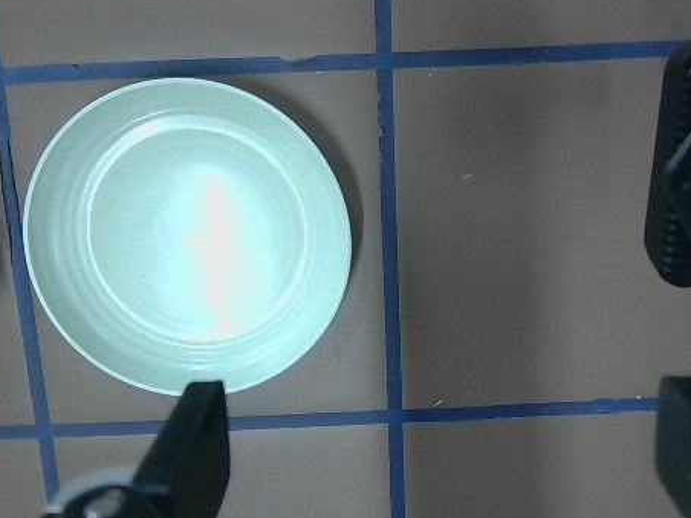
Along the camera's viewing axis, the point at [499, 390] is 49.2cm out.
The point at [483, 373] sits 48.9cm from the camera.
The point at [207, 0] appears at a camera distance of 43.0cm.
